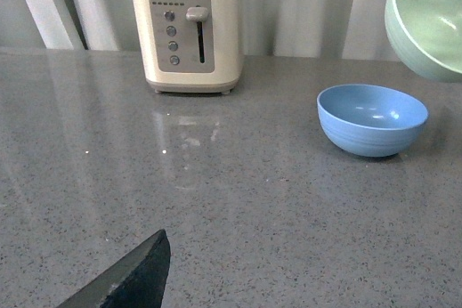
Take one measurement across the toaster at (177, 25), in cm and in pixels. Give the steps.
True size: about 14.6 cm
Edge pixels: (137, 27), (240, 24)
Size in pixels = sqrt((240 - 137)^2 + (27 - 24)^2) = 103 px
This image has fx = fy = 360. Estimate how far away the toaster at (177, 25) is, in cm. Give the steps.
Depth = focal length * true size / size in pixels = 360 * 14.6 / 103 = 51.0 cm
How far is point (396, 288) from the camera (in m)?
0.27
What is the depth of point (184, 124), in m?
0.49
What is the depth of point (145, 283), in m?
0.08
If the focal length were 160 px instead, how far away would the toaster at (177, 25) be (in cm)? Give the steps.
Depth = focal length * true size / size in pixels = 160 * 14.6 / 103 = 22.7 cm
